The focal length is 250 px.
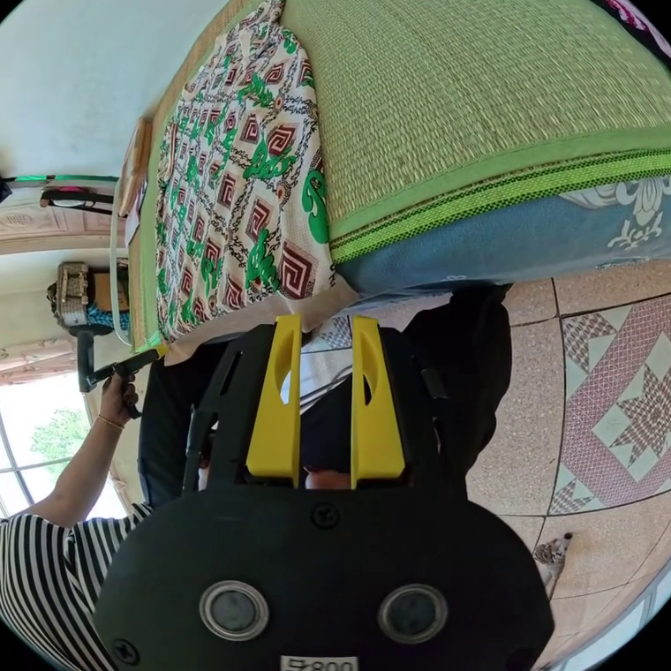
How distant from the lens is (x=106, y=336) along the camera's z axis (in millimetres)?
2115

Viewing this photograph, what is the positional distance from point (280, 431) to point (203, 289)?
1.006 feet

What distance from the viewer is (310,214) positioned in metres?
0.172

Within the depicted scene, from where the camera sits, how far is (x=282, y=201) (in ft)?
0.622

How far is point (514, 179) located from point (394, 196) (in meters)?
0.073

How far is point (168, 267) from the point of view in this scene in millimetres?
464

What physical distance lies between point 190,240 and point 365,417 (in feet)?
1.356

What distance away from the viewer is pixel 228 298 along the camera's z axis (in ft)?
0.855

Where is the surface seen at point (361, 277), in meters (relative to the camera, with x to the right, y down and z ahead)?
(0.021, -0.045, 0.190)

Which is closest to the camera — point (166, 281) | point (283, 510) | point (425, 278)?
point (283, 510)

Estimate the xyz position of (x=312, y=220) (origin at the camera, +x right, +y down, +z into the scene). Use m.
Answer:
(-0.016, -0.086, 0.172)

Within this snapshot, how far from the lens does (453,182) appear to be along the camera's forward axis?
114 mm

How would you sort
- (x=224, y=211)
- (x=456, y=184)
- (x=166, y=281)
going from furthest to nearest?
(x=166, y=281), (x=224, y=211), (x=456, y=184)

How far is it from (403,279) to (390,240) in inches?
1.85

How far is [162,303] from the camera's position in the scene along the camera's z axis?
0.494m

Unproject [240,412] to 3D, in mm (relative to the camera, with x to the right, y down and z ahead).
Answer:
(-29, 24, 71)

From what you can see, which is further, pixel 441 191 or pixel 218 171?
pixel 218 171

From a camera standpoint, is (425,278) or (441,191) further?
(425,278)

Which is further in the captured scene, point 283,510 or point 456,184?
point 456,184

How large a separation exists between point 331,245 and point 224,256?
0.150 meters

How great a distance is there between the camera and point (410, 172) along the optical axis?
129 millimetres

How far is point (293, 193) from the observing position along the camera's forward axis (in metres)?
0.181

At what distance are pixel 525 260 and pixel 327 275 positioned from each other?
0.486 ft
